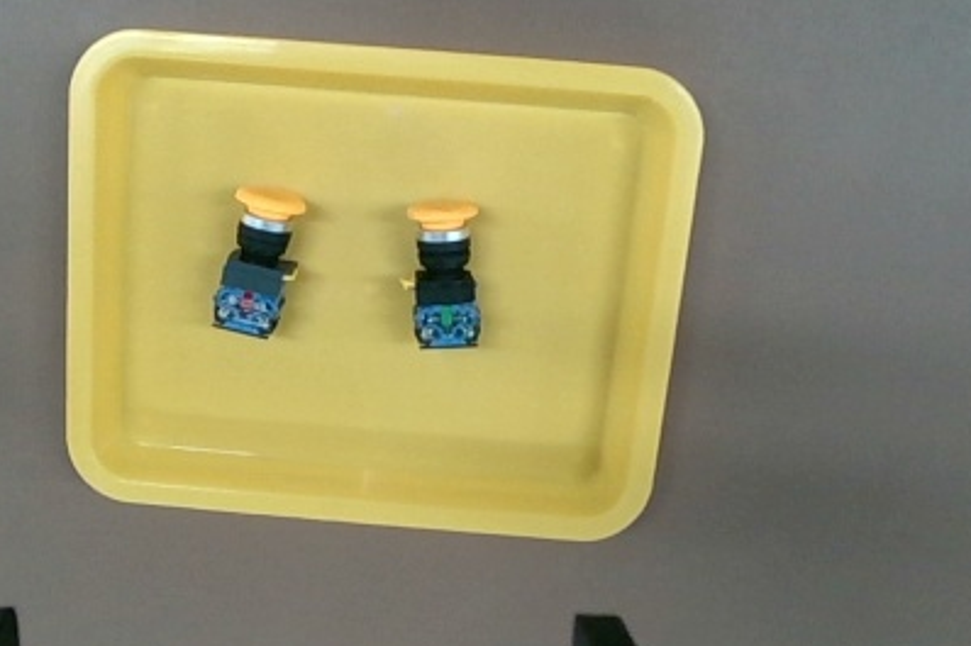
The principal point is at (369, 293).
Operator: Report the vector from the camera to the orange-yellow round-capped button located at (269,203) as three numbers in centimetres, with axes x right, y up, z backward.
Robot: [-5.4, 4.9, -50.9]
